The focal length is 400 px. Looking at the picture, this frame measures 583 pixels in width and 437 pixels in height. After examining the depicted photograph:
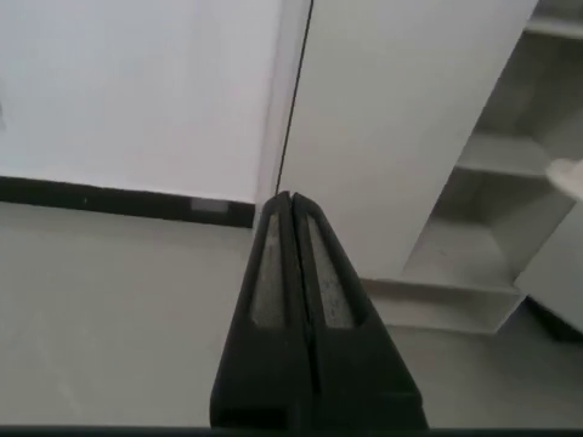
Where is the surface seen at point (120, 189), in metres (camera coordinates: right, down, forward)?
(-0.354, -0.059, 0.790)

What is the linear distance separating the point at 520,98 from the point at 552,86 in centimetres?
5.7

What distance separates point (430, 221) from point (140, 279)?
57.3 cm

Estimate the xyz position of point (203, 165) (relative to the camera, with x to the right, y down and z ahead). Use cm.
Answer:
(-17.9, -10.6, 78.3)

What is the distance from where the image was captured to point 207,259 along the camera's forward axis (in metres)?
0.777

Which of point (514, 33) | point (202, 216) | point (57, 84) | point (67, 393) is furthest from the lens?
point (202, 216)

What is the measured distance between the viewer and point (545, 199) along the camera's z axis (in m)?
0.670

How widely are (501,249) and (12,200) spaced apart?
98.4cm

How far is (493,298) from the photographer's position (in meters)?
0.782

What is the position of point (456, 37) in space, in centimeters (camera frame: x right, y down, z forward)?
(17.5, -19.5, 43.8)

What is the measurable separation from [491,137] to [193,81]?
52.4cm

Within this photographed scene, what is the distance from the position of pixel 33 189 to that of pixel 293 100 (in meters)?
0.622

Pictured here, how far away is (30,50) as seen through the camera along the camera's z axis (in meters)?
0.632

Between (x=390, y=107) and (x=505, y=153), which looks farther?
(x=505, y=153)

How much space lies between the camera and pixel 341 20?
0.413 m

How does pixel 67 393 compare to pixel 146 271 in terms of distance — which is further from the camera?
pixel 146 271

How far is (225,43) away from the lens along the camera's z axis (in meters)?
0.654

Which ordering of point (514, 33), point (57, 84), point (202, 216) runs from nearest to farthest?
point (514, 33) < point (57, 84) < point (202, 216)

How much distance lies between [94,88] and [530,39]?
745 millimetres

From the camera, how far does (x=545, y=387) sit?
73.6cm

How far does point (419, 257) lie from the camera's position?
72.3cm

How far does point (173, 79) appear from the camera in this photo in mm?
681

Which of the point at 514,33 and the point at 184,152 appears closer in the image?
the point at 514,33
